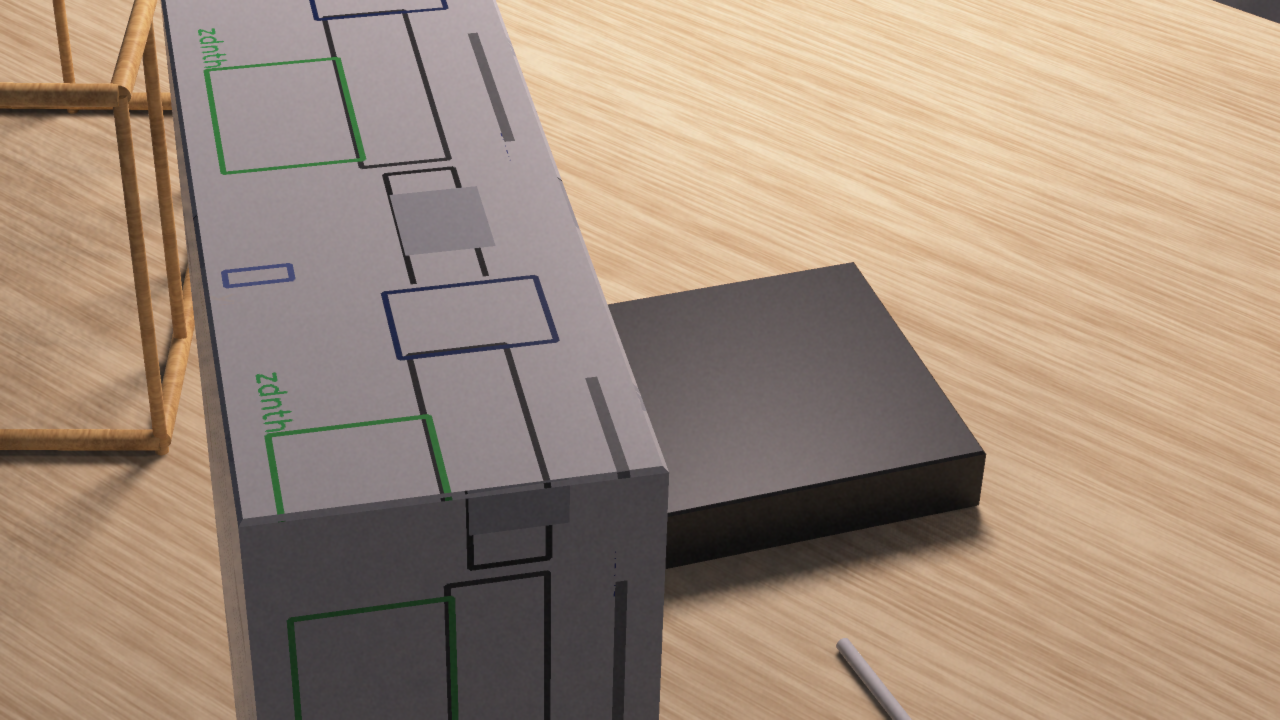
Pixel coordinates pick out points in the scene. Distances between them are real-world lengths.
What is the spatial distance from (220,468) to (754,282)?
13.55 inches

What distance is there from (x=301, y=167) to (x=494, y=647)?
0.097 metres

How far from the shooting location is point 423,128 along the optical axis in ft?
1.408

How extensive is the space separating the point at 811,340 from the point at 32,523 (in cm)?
23.0

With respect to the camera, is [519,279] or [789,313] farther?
[789,313]

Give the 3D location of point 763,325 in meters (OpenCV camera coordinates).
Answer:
(0.037, -0.010, 0.729)

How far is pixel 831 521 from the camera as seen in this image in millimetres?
681

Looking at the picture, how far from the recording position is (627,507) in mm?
359

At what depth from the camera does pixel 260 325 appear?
0.382m

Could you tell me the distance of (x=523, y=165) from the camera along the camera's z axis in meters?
0.420

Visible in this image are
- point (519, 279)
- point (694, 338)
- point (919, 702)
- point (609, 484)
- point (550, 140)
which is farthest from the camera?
point (550, 140)

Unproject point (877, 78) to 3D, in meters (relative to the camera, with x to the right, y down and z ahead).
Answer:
(0.086, -0.102, 0.886)

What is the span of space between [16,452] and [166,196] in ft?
0.281

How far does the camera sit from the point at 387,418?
364 mm

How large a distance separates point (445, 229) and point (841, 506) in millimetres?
295

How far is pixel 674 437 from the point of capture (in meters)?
0.686

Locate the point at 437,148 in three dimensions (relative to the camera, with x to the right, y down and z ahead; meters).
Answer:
(-0.035, -0.037, 0.424)

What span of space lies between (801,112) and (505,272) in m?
0.483

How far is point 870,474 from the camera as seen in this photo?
676 mm

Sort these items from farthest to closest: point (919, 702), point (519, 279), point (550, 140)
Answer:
point (550, 140) → point (919, 702) → point (519, 279)

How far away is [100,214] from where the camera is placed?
0.804m

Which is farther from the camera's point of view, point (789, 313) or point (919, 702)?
point (789, 313)
